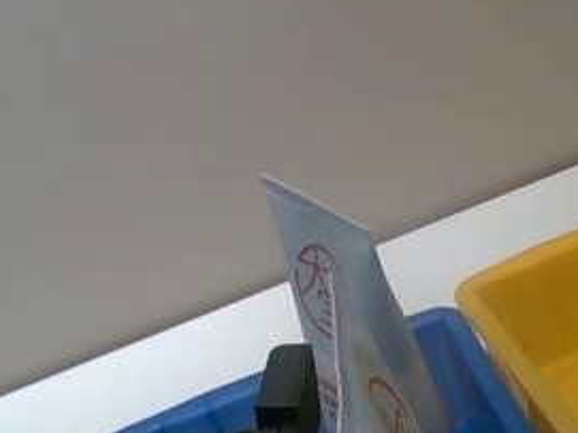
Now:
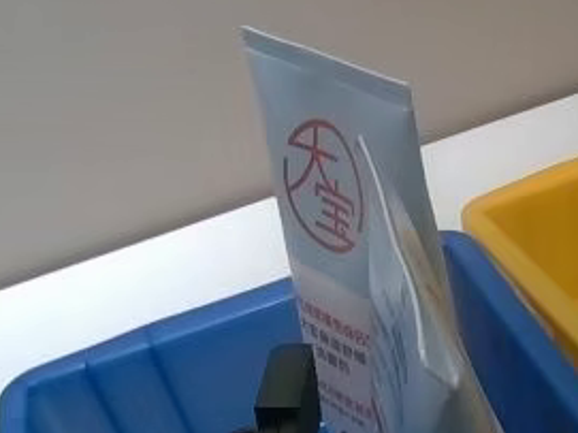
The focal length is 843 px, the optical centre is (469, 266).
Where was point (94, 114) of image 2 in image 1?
[164, 211]
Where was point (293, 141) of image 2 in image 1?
[301, 258]
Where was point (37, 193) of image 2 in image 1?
[120, 278]
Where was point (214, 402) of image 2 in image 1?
out of view
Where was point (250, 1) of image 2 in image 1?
[288, 109]
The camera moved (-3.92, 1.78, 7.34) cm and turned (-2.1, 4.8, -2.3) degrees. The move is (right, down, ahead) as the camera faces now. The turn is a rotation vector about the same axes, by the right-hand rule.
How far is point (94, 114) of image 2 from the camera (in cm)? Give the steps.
Same point in image 1: (164, 211)
Lens distortion: small
Corrected for the turn = (164, 211) rotated by (2.1, -4.8, 2.3) degrees = (83, 163)
Shift in y = 163 − 114 = 49 px
Pixels from centre = 163 − 266 = -103 px
Depth = (focal length × move down − pixels from centre × move ahead) / shift = (843 × 1.78 − (-103) × 7.34) / 49 = (1500.54 − (-756.02)) / 49 = 2256.56 / 49 = 46.1 cm
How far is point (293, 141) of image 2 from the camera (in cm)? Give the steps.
Same point in image 1: (301, 258)
Lens distortion: small
Corrected for the turn = (301, 258) rotated by (2.1, -4.8, 2.3) degrees = (227, 218)
Shift in y = 218 − 141 = 77 px
Pixels from centre = 218 − 266 = -48 px
Depth = (focal length × move down − pixels from centre × move ahead) / shift = (843 × 1.78 − (-48) × 7.34) / 77 = (1500.54 − (-352.32)) / 77 = 1852.86 / 77 = 24.1 cm
